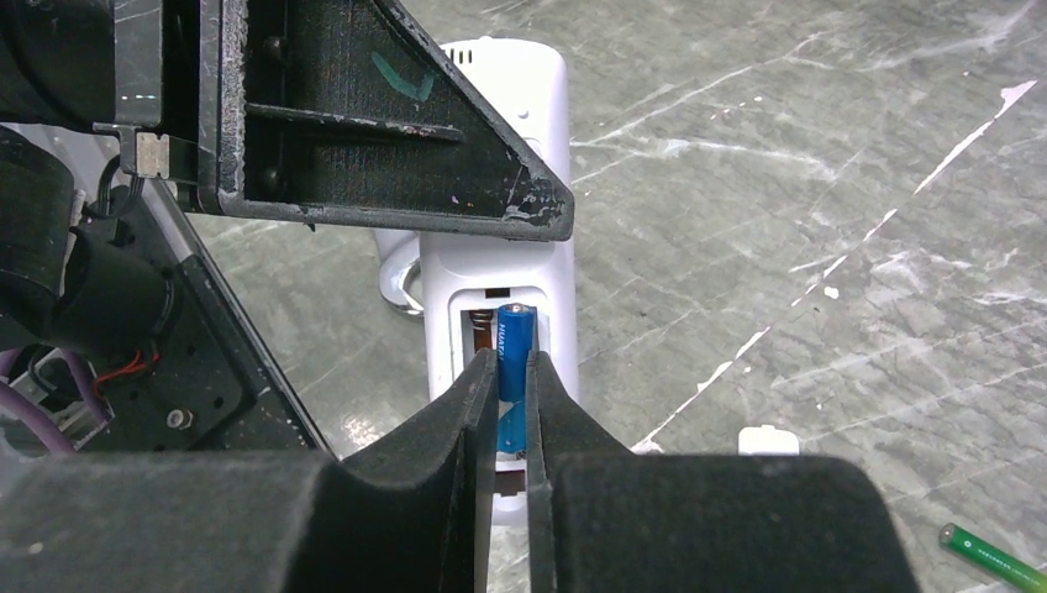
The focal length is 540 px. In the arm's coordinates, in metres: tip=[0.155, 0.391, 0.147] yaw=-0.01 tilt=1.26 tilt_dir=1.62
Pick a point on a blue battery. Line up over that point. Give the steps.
Blue battery: pixel (515, 349)
Spot straight below the gripper: (570, 430)
Offset right in the picture: about 0.002 m
Offset up in the picture: about 0.001 m
Picture right, in the arm's axes = (cos(yaw), sin(yaw)) = (cos(-0.01), sin(-0.01)) = (1.000, -0.010)
Picture up, in the arm's axes = (-sin(yaw), cos(yaw)) = (0.010, 1.000)
Move = offset right * picture right + offset up * picture up = 0.002 * (1.000, -0.010) + 0.001 * (0.010, 1.000) = (0.002, 0.001) m
New position = tip + move = (0.155, 0.391) + (0.002, 0.001) = (0.157, 0.392) m
Length of the move = sqrt(0.002^2 + 0.001^2) = 0.002 m
Already lined up (within 0.02 m)? 0.002 < 0.02, so yes
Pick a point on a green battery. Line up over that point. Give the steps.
Green battery: pixel (994, 559)
Spot straight below the gripper: (570, 430)
Offset right in the picture: about 0.176 m
Offset up in the picture: about -0.057 m
Picture right, in the arm's axes = (cos(yaw), sin(yaw)) = (cos(-0.01), sin(-0.01)) = (1.000, -0.010)
Picture up, in the arm's axes = (-sin(yaw), cos(yaw)) = (0.010, 1.000)
Move = offset right * picture right + offset up * picture up = 0.176 * (1.000, -0.010) + (-0.057) * (0.010, 1.000) = (0.175, -0.059) m
New position = tip + move = (0.155, 0.391) + (0.175, -0.059) = (0.330, 0.332) m
Length of the move = sqrt(0.175^2 + (-0.059)^2) = 0.185 m
Already lined up (within 0.02 m)? 0.185 >= 0.02, so no
